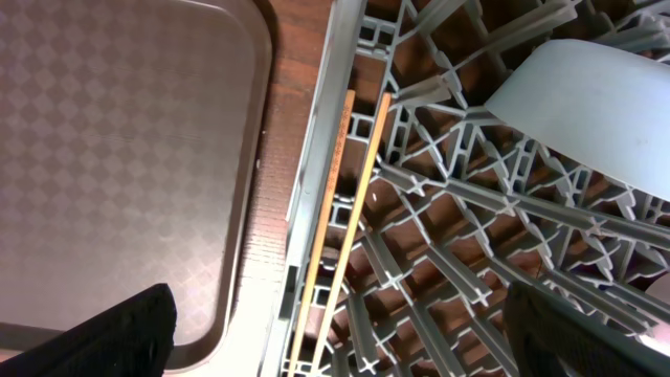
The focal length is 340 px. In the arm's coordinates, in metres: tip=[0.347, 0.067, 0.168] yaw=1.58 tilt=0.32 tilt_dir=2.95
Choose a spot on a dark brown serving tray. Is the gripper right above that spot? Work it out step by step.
Dark brown serving tray: at (133, 74)
Going straight down, the gripper lands at: (318, 209)
Offset right in the image ≈ -0.136 m
Offset up in the image ≈ 0.098 m
Image right, in the arm's axes = (cos(yaw), sin(yaw)) = (cos(1.58), sin(1.58)) = (-0.009, 1.000)
Image up, in the arm's axes = (-sin(yaw), cos(yaw)) = (-1.000, -0.009)
Move = offset right × image right + offset up × image up = -0.136 × (-0.009, 1.000) + 0.098 × (-1.000, -0.009) = (-0.097, -0.137) m
Target = tip + move = (0.347, 0.067) + (-0.097, -0.137) = (0.250, -0.070) m
Length of the move = √((-0.097)² + (-0.137)²) = 0.168 m
Lined up (within 0.02 m)? 0.168 ≥ 0.02, so no
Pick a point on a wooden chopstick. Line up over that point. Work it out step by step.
Wooden chopstick: at (375, 137)
Going straight down, the gripper lands at: (318, 209)
Offset right in the image ≈ 0.040 m
Offset up in the image ≈ 0.053 m
Image right, in the arm's axes = (cos(yaw), sin(yaw)) = (cos(1.58), sin(1.58)) = (-0.009, 1.000)
Image up, in the arm's axes = (-sin(yaw), cos(yaw)) = (-1.000, -0.009)
Move = offset right × image right + offset up × image up = 0.040 × (-0.009, 1.000) + 0.053 × (-1.000, -0.009) = (-0.053, 0.040) m
Target = tip + move = (0.347, 0.067) + (-0.053, 0.040) = (0.294, 0.107) m
Length of the move = √((-0.053)² + 0.040²) = 0.066 m
Lined up already (within 0.02 m)? 0.066 ≥ 0.02, so no
